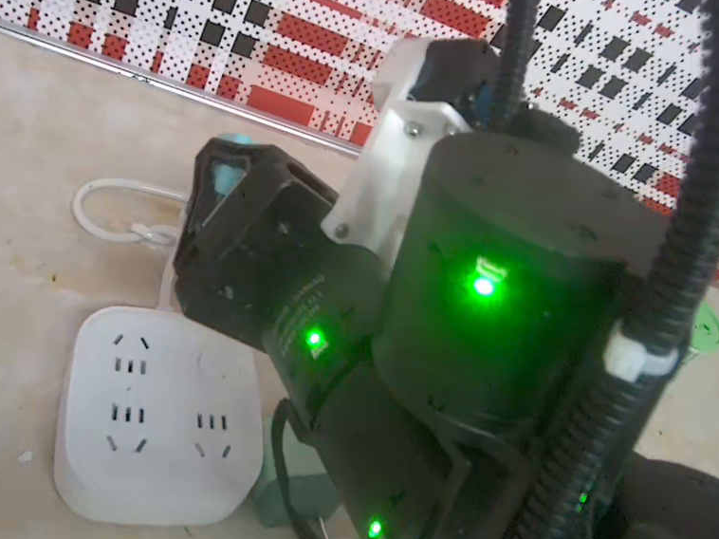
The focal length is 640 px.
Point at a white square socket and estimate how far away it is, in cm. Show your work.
Position in the image: (159, 410)
Edges: (155, 525), (164, 307)
Size in pixels = sqrt((164 - 155)^2 + (525 - 307)^2) = 218 px
Real size: about 10.4 cm
Depth = focal length * real size / size in pixels = 640 * 10.4 / 218 = 30.5 cm
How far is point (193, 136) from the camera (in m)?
0.527
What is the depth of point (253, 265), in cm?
24.6
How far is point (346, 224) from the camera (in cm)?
25.1
